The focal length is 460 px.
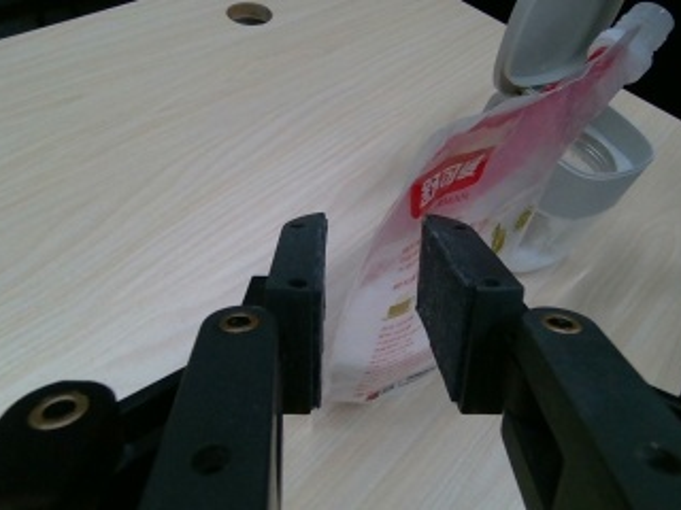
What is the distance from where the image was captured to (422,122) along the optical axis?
0.429m

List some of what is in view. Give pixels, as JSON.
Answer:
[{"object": "white container", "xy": [588, 168]}]

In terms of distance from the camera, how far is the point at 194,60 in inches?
17.20

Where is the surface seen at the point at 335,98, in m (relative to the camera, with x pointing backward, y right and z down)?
(-0.431, -0.005, -0.146)

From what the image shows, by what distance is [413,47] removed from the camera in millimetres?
503

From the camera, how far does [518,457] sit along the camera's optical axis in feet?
0.242

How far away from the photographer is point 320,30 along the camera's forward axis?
1.636ft

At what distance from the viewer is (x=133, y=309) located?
28.3cm

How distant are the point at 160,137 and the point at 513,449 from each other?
0.366 m

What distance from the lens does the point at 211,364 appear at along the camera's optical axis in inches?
2.57

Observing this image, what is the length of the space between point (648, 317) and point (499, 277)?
0.319 m

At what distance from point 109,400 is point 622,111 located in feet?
1.853

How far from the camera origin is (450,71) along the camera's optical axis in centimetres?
48.7

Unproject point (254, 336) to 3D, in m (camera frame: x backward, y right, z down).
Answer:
(-0.072, -0.013, 0.013)

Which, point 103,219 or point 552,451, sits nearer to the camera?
point 552,451

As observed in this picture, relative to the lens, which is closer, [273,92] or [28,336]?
[28,336]

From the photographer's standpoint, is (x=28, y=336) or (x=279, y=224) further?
(x=279, y=224)

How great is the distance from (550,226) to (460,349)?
0.802ft
